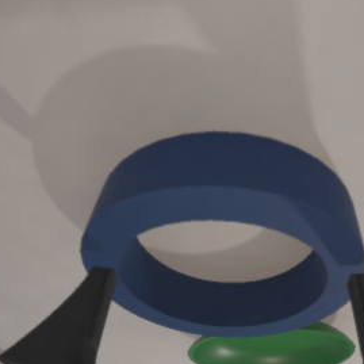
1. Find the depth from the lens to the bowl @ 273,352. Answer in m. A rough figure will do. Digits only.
0.22
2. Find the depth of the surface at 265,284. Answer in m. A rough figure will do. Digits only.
0.16
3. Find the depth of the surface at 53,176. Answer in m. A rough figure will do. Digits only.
0.14
